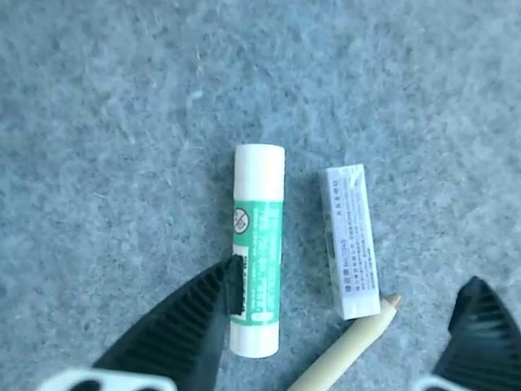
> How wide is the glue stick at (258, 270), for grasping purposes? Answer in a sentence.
To fit around the glue stick at (258, 270), the fingers should spread 19 mm.
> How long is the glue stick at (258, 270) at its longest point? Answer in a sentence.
Taking its longest dimension, the glue stick at (258, 270) measures about 81 mm.
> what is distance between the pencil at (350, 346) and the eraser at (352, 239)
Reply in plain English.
Straight-line distance, the pencil at (350, 346) to the eraser at (352, 239): 45 mm.
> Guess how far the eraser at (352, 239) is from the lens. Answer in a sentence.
The eraser at (352, 239) has a depth from the camera of 143 mm.
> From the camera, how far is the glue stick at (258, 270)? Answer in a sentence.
By my estimate, the glue stick at (258, 270) is 139 mm from the camera.
